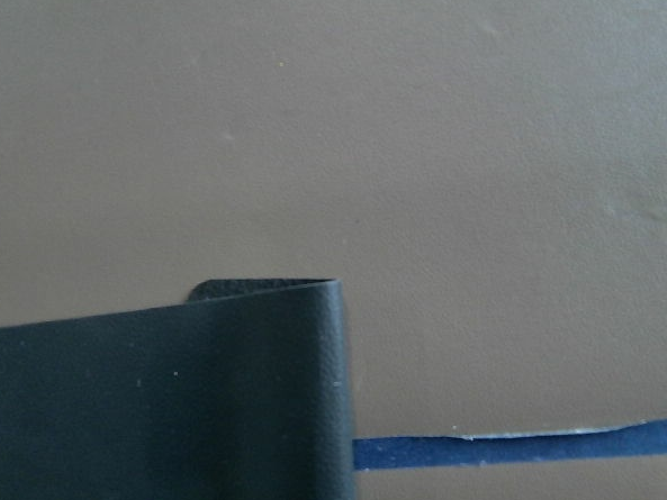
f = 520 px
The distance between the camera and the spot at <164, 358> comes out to 17.4 cm.
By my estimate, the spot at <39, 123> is 18.8 cm from the camera.
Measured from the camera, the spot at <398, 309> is 16.6 cm away.
